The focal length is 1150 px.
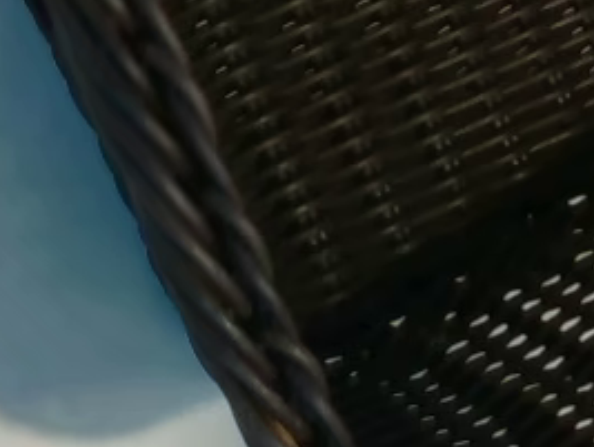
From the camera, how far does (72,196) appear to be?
0.653 ft

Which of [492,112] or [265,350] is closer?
[265,350]

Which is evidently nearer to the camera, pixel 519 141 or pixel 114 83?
pixel 114 83

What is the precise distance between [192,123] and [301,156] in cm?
6.3

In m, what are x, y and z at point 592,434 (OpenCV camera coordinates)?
(0.048, 0.034, 0.187)

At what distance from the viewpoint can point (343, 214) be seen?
21.0 centimetres

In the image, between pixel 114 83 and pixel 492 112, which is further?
pixel 492 112

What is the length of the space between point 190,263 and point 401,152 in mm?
76

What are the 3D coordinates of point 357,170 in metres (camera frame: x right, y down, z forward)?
(0.011, -0.010, 0.210)

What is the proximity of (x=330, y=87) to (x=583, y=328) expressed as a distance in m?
0.063

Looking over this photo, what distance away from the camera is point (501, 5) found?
0.719 feet

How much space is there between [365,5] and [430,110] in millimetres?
24

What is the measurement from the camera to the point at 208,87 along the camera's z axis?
19.6 cm

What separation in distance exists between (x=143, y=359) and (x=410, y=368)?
4.8 cm

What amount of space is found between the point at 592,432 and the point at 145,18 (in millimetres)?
101

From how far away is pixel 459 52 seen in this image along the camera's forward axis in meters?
0.217

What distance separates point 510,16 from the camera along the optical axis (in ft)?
0.722

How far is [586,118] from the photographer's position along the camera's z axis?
0.755ft

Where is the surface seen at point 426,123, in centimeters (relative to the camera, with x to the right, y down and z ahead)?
(2.4, -1.9, 21.5)

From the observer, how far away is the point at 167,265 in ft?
0.489

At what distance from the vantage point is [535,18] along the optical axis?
0.223 meters
